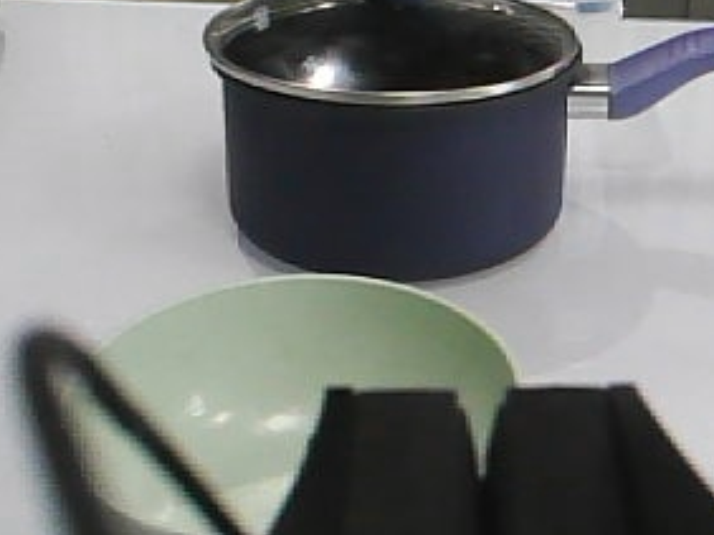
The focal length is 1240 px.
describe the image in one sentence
A dark lidded pot with a purple handle sits on a white surface behind a light green bowl, with black gripper fingers in the foreground.

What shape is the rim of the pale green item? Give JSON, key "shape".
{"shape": "round"}

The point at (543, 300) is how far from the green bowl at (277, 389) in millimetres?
142

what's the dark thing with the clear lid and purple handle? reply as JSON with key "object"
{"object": "saucepan"}

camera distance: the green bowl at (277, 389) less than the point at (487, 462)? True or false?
False

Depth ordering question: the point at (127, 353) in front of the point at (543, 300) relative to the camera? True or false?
True

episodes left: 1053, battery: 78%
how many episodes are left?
There are 1053 episodes left.

